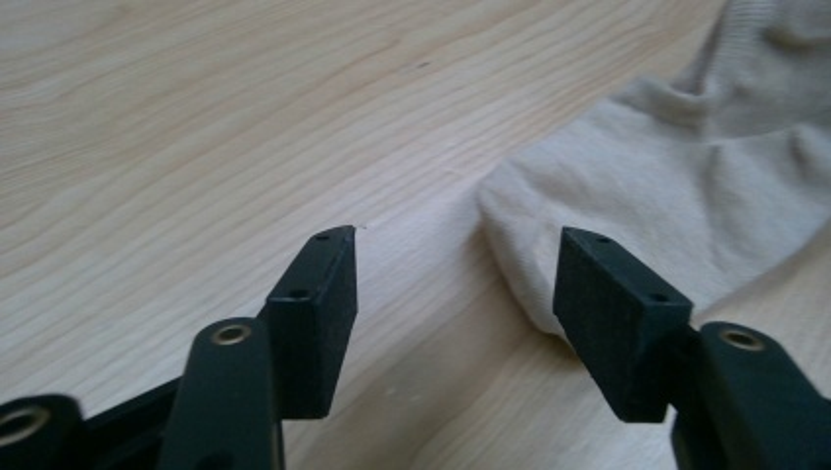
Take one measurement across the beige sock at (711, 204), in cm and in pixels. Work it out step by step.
Actual size: about 9.7 cm
Opposite edges: (628, 86), (760, 273)
Apparent size = sqrt((760 - 628)^2 + (273 - 86)^2) = 229 px
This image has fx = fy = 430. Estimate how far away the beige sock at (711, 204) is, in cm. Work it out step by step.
Depth = focal length * actual size / apparent size = 430 * 9.7 / 229 = 18.2 cm
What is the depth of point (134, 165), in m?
0.16
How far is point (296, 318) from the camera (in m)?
0.07
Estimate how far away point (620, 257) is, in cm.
8.4
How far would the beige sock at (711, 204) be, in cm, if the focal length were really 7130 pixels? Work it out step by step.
Depth = focal length * actual size / apparent size = 7130 * 9.7 / 229 = 302.0 cm
